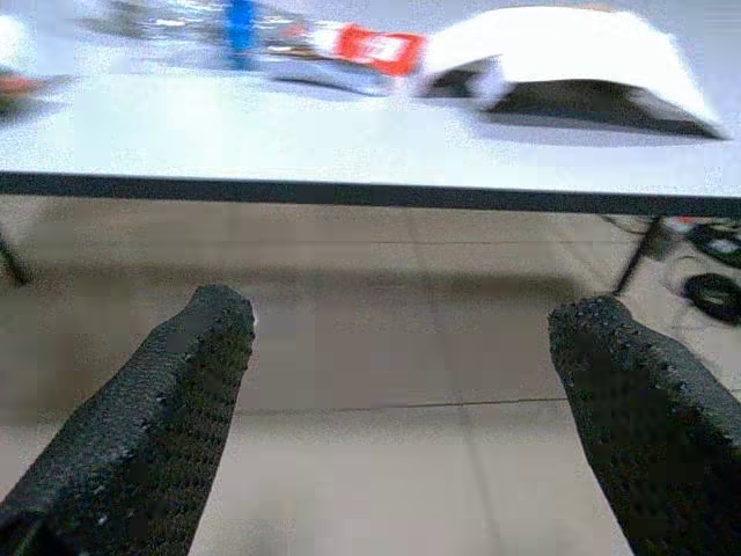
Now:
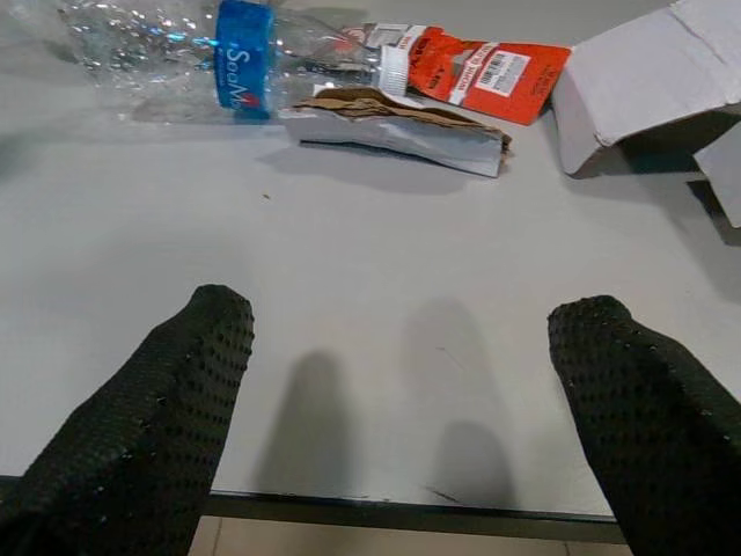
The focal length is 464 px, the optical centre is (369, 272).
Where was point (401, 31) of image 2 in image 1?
[330, 25]
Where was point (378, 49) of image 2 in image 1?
[316, 30]
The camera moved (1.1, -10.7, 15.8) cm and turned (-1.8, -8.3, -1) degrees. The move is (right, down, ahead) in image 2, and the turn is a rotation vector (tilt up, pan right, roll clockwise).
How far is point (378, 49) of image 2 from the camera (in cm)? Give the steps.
In image 1: (316, 30)
Lens distortion: small
Corrected for the turn = (316, 30) rotated by (1.8, 8.3, 1) degrees = (388, 12)
Parallax in y = 12 - 49 = -37 px
Pixels from centre = 12 - 272 = -260 px
Depth = (focal length * move down - pixels from centre * move ahead) / parallax = (464 * (-10.7) - (-260) * 15.8) / (-37) = (-4964.8 - (-4108)) / (-37) = -856.8 / (-37) = 23.2 cm
